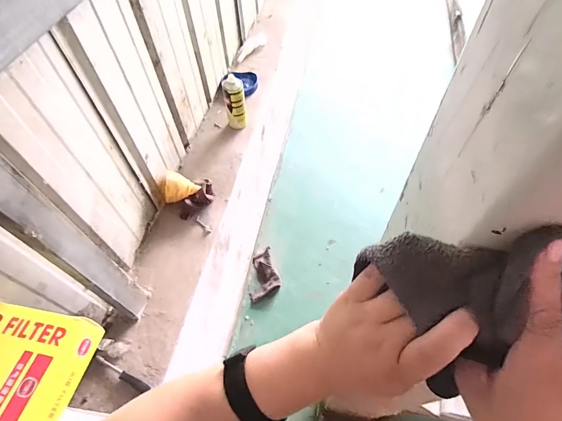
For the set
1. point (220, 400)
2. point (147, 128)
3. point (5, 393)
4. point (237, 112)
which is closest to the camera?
point (220, 400)

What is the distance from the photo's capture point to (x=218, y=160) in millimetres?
1036

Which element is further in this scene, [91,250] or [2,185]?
[91,250]

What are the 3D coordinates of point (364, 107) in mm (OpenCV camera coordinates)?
(595, -737, 2367)

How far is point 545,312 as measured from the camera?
171 millimetres

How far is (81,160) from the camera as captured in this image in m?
0.628

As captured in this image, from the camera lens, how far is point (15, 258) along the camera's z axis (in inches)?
20.03

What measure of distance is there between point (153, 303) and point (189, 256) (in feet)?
0.469

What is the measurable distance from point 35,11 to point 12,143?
0.182 m

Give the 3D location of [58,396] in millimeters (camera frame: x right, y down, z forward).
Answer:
(-277, 232, 413)

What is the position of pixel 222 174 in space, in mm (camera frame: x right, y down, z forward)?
(-177, -109, 1006)

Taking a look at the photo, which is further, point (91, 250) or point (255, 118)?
point (255, 118)

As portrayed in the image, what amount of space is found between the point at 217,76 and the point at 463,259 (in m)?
1.144

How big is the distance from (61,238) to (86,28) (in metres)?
0.366

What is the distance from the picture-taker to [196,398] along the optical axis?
0.281 metres

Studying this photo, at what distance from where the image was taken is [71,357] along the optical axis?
43.0 centimetres

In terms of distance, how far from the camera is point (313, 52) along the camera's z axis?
2306mm

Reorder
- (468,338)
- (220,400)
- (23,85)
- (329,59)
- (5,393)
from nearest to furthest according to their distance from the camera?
(468,338), (220,400), (5,393), (23,85), (329,59)

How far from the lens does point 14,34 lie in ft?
1.350

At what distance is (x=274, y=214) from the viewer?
1.670 m

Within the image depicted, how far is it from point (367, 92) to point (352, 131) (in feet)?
0.949

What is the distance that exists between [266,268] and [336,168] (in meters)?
1.280

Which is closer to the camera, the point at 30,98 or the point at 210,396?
the point at 210,396
